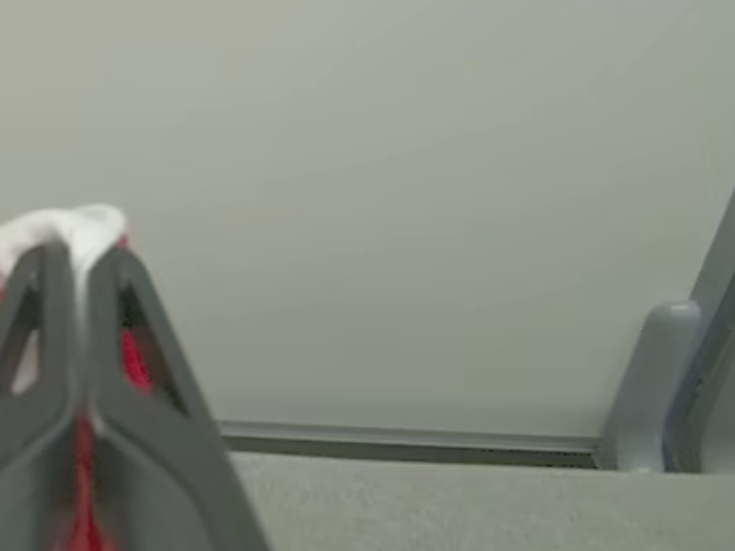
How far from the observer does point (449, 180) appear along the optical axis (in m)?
0.698

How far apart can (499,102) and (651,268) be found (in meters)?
0.198

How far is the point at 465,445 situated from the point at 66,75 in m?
0.491

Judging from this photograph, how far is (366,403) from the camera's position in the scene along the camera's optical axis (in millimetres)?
843

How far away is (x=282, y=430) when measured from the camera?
850 mm

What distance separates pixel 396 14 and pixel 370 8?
0.017 m

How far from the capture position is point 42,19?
561 millimetres

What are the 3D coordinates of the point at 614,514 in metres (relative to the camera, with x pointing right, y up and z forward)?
(0.105, -0.105, 0.479)

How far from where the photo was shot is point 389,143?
26.32 inches

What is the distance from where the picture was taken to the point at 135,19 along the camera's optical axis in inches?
22.60

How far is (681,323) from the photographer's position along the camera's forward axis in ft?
2.642

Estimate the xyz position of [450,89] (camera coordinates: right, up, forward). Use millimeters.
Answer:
(54, 124, 647)

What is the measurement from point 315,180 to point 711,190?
27.5 cm

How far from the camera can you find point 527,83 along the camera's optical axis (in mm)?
654

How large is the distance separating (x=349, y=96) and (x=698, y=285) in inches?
12.67

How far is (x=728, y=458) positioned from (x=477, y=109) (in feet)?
1.377

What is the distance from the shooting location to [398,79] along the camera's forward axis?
0.636 m

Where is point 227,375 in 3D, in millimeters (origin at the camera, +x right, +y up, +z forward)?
(-117, -87, 802)
